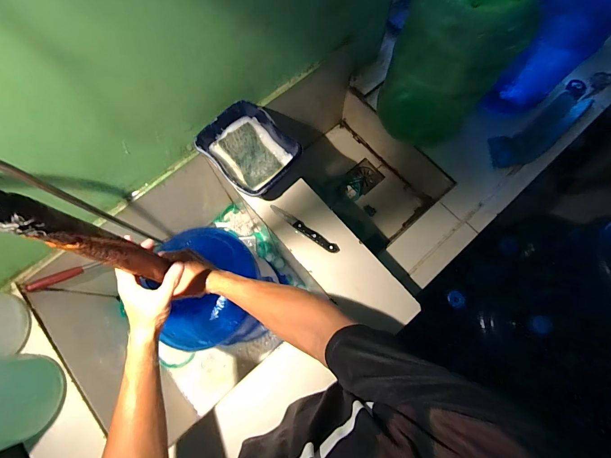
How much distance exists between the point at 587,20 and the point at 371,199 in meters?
0.697

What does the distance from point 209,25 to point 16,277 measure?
0.665 meters

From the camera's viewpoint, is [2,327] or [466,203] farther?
[466,203]

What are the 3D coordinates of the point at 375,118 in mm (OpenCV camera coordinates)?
(231, -365, 1007)

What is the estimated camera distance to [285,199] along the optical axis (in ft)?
2.308

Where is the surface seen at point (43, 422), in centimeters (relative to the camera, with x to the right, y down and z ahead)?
(-48.0, 35.4, 55.6)

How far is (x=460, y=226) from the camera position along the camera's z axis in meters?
0.845

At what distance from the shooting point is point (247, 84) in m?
0.712

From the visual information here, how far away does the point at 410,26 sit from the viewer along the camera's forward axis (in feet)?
2.233

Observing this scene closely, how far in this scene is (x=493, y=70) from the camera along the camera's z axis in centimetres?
68.5

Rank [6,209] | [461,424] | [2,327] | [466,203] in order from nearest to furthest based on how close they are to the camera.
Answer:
[461,424] → [6,209] → [2,327] → [466,203]

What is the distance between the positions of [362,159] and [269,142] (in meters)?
0.543

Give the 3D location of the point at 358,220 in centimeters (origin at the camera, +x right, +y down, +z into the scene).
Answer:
(18.3, -3.0, 105.3)

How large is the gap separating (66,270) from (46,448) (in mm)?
354

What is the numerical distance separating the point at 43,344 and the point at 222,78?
69.6 cm

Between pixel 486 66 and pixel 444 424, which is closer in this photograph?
pixel 444 424

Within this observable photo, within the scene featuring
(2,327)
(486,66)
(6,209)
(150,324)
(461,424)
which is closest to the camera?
(461,424)

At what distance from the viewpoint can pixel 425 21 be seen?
2.131 feet

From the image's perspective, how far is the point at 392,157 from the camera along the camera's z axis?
1.061 meters

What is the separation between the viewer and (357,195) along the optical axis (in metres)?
1.089

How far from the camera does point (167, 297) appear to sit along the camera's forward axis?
457 mm

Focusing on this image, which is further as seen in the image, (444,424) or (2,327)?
(2,327)

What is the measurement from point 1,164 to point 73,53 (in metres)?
0.196
